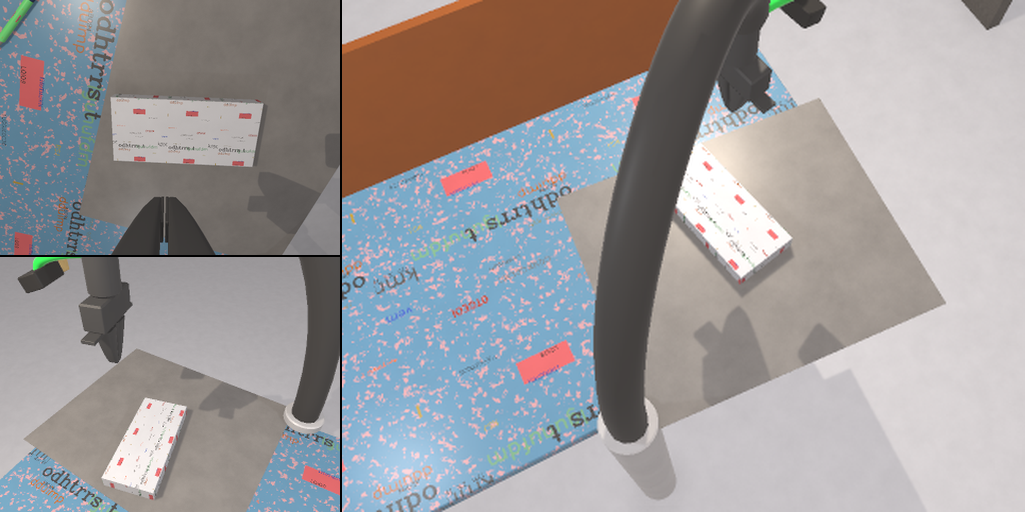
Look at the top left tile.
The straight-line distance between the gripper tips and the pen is 36.0 centimetres.
